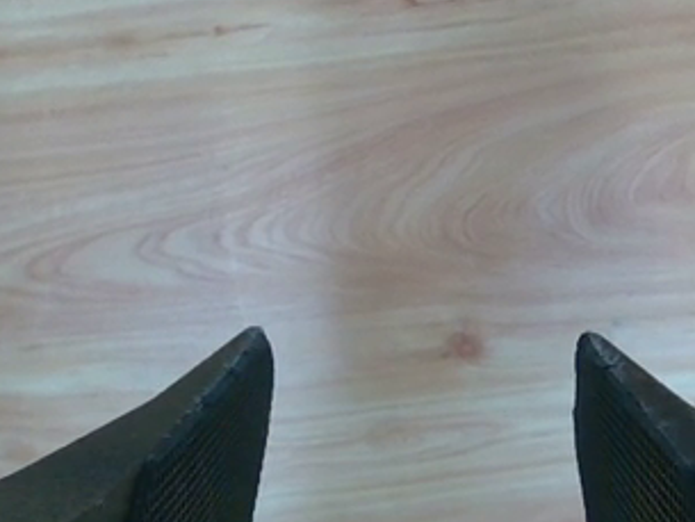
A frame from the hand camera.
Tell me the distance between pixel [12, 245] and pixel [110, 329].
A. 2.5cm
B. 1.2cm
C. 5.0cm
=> C
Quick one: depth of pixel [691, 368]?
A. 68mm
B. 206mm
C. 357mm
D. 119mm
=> C
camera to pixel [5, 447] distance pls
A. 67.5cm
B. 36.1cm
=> B
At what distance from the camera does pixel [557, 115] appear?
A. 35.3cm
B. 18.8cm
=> A
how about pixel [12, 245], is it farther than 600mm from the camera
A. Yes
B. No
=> B
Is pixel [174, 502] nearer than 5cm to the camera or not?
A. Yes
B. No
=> B
